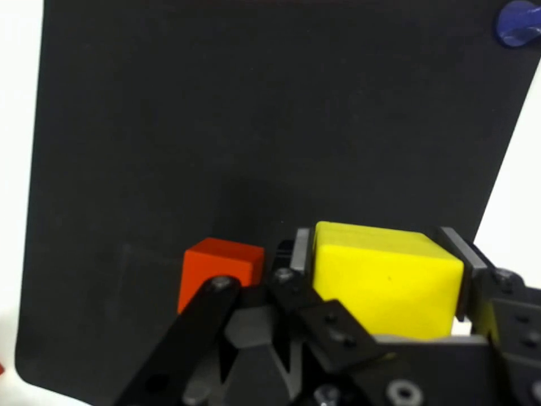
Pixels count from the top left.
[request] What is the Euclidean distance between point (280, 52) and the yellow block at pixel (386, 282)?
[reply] 225mm
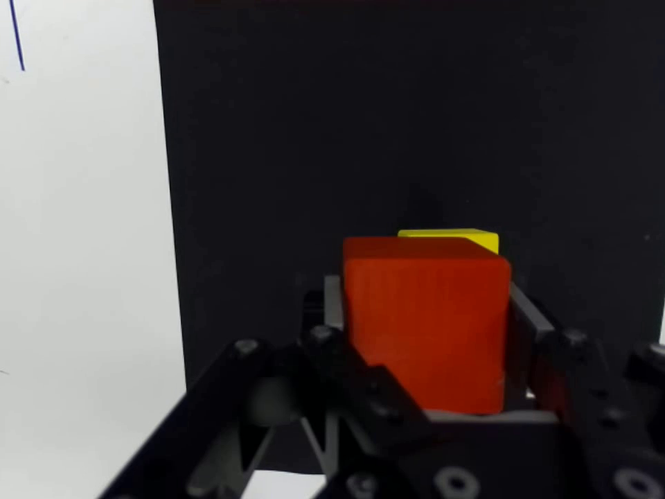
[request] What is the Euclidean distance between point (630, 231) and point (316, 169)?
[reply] 232mm
